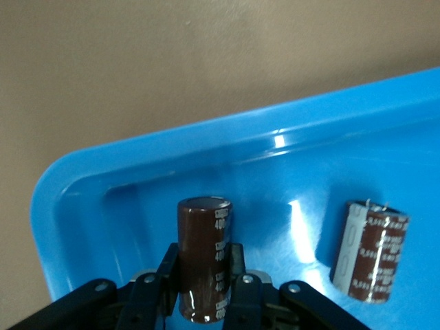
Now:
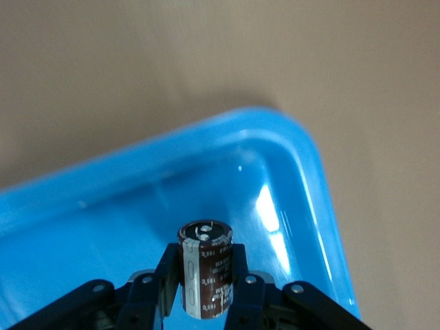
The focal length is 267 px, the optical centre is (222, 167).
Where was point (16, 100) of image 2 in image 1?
[212, 37]
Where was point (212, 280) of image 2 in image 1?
moved
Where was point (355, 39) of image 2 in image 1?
out of view
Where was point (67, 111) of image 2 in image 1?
[260, 52]
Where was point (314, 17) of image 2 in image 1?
out of view
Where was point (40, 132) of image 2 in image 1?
[227, 72]
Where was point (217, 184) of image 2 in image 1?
[411, 150]
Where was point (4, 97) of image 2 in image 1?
[201, 33]
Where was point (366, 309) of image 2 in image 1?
out of view
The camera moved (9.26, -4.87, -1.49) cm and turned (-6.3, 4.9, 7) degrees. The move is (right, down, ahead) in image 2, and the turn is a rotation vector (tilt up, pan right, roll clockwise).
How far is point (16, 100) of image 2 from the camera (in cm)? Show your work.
Match in image 1: (212, 37)
Lens distortion: small
With the camera's turn undone = (212, 37) rotated by (6.3, -4.9, -7) degrees = (169, 1)
Shift in x = 169 - 16 = 153 px
Pixels from centre = 169 - 222 = -53 px
Depth = (focal length * move right - pixels from centre * move ahead) / shift = (267 * 9.26 - (-53) * (-1.49)) / 153 = (2472.42 - 78.97) / 153 = 2393.45 / 153 = 15.6 cm
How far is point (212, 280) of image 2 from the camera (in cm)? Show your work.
Match in image 1: it moved, so can't triangulate
Estimated depth: about 13.0 cm
